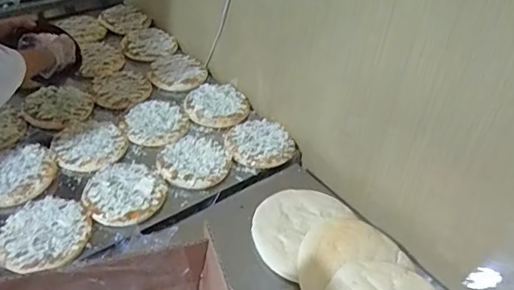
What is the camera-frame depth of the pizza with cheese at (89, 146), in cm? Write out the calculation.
Edges: (50, 145), (128, 145)
Actual size across the line of sight ≈ 16.3 cm
Size in the image = 128 - 50 = 78 px
Focal length ≈ 480 px
Distance from the camera = focal length · actual size / size in the image = 480 · 16.3 / 78 = 100.3 cm
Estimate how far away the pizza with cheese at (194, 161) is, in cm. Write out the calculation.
Edges: (155, 161), (232, 161)
Actual size across the line of sight ≈ 15.8 cm
Size in the image = 232 - 155 = 77 px
Distance from the camera = focal length · actual size / size in the image = 480 · 15.8 / 77 = 98.5 cm
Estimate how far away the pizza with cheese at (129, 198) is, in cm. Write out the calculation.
Edges: (81, 194), (167, 194)
Actual size across the line of sight ≈ 16.1 cm
Size in the image = 167 - 81 = 86 px
Distance from the camera = focal length · actual size / size in the image = 480 · 16.1 / 86 = 89.9 cm
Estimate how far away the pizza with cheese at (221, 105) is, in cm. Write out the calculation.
Edges: (183, 104), (250, 107)
Actual size across the line of sight ≈ 16.2 cm
Size in the image = √((250 - 183)² + (107 - 104)²) = 67 px
Distance from the camera = focal length · actual size / size in the image = 480 · 16.2 / 67 = 116.1 cm
